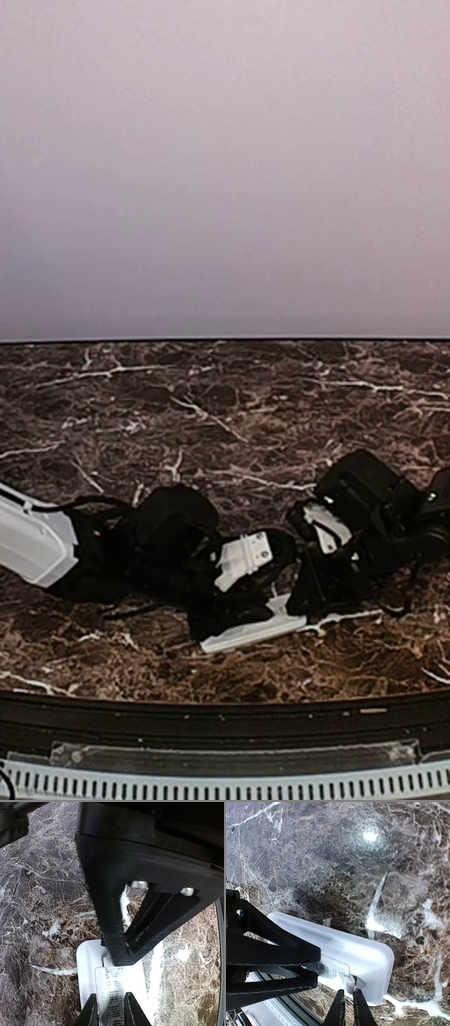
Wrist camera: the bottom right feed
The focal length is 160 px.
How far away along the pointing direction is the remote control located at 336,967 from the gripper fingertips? Around 1.4 centimetres to go.
